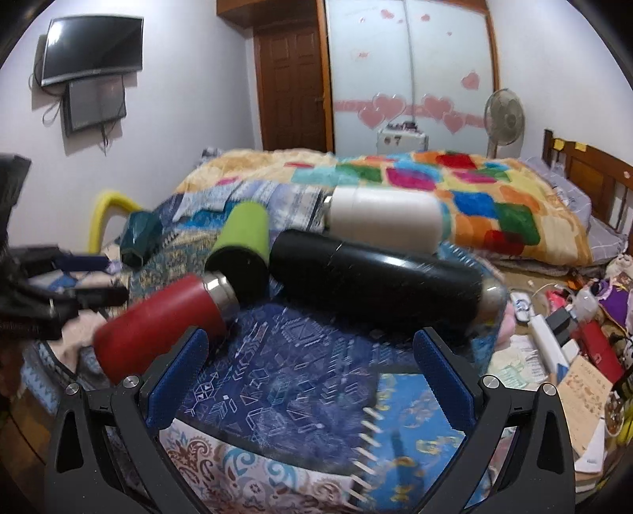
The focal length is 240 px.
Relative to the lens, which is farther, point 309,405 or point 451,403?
point 309,405

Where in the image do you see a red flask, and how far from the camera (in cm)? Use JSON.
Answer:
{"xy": [158, 320], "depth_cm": 14.8}

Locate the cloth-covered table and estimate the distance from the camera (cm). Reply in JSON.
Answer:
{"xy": [301, 395], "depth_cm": 15.3}

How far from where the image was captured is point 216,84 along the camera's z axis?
173.3 cm

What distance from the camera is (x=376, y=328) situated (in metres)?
0.206

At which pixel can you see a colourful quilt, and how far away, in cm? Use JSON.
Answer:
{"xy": [455, 190], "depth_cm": 64.4}

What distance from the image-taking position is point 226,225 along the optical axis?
0.916 ft

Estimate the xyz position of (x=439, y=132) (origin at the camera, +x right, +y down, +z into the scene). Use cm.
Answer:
(110.3, -110.7, 165.4)

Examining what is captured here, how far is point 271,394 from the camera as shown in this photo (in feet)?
0.504

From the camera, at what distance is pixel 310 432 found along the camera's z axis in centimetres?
12.9

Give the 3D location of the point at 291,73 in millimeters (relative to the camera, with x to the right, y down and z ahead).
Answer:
(-205, -2115, 2140)

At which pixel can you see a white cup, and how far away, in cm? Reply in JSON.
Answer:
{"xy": [384, 222], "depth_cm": 25.8}

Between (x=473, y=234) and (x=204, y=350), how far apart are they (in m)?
0.645

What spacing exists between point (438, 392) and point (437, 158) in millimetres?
1071

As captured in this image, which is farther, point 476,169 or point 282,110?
point 282,110

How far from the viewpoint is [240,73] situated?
2.059 metres

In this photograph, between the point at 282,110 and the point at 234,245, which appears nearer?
the point at 234,245

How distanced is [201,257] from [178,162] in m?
1.633

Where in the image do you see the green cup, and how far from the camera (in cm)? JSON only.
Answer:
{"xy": [243, 241], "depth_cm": 22.8}

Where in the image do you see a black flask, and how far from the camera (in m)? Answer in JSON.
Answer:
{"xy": [376, 285], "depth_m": 0.184}

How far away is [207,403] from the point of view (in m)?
0.143

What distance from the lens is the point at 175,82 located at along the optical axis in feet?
4.134

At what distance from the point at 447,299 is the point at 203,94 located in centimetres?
231.8
